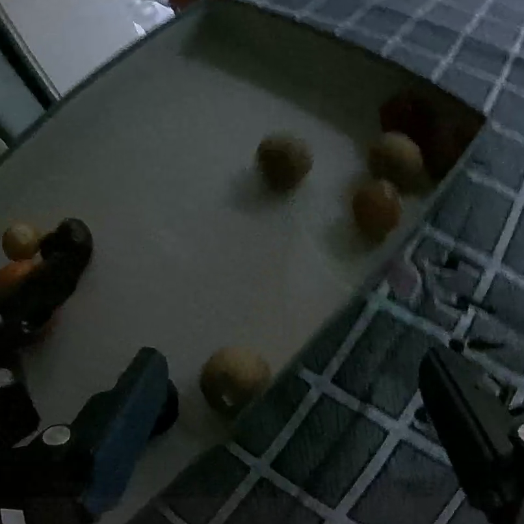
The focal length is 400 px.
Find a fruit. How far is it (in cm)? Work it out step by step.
Location: (376, 200)
Endpoints: (357, 189), (395, 227)
Span in the image = sqrt((395 - 357)^2 + (227 - 189)^2) = 54 px
Real span: about 2.3 cm
Depth = focal length * real span / span in the image = 400 * 2.3 / 54 = 17.0 cm
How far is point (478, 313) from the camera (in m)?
0.160
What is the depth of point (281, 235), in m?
0.186
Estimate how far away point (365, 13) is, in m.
0.265
